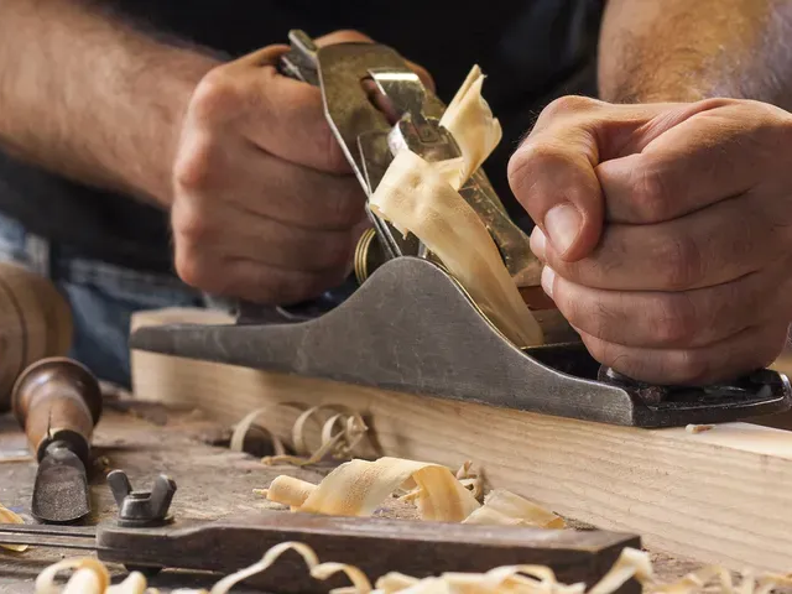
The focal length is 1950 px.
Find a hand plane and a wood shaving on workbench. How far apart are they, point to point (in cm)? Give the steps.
Hand plane: at (427, 298), depth ~ 71.0 cm
Wood shaving on workbench: at (418, 486), depth ~ 67.6 cm
Gap in the image plane ~ 6.5 cm
Depth gap = 71.0 - 67.6 = 3.4 cm
Total distance = sqrt(gap in the image plane**2 + depth gap**2) = sqrt(6.5**2 + 3.4**2) = 7.3 cm
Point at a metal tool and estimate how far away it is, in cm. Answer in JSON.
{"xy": [58, 434], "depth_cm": 72.9}
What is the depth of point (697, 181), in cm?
63.1
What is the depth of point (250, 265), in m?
0.830
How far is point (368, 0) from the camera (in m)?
1.001
